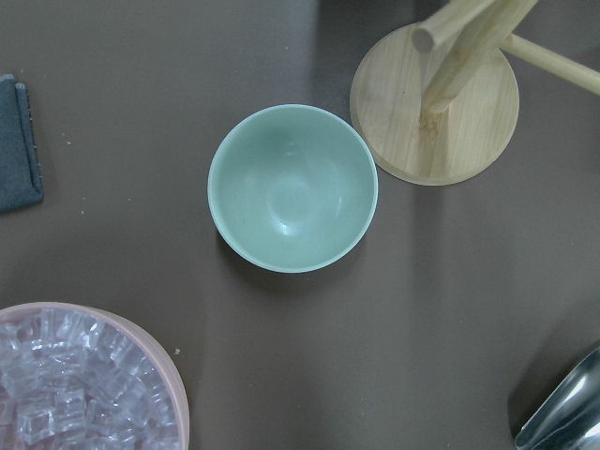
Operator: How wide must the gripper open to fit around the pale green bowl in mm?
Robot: 135 mm.
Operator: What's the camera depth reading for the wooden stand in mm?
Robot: 368 mm.
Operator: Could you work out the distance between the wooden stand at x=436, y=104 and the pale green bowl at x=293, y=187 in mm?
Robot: 141 mm.
